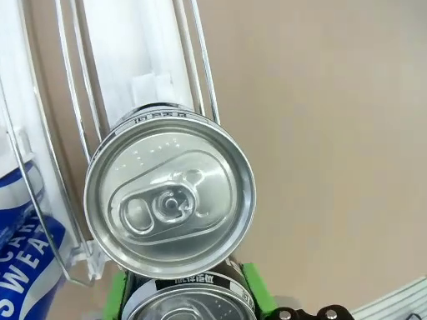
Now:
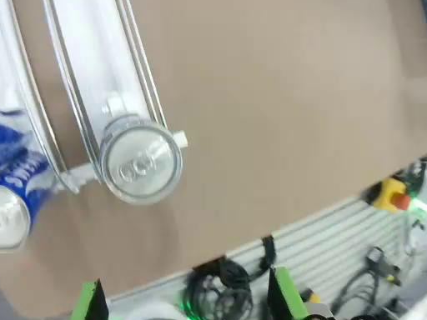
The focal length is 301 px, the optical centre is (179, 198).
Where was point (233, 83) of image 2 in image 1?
[319, 148]
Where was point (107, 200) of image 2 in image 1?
hidden
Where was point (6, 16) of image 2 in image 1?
[15, 19]
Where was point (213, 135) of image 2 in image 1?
[282, 213]
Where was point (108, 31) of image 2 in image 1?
[158, 56]
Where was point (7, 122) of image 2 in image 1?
out of view
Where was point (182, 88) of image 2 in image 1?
[252, 149]
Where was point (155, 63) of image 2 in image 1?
[221, 110]
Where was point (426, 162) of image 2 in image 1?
out of view
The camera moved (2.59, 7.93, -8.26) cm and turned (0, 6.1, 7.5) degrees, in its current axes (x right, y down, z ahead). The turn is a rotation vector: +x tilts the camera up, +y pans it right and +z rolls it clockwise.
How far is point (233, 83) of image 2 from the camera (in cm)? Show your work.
Same point in image 1: (319, 148)
Lens distortion: too large to triangulate
Estimated depth ≈ 34.1 cm
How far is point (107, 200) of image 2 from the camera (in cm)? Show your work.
Same point in image 1: hidden, so can't triangulate
Estimated depth ≈ 34.8 cm
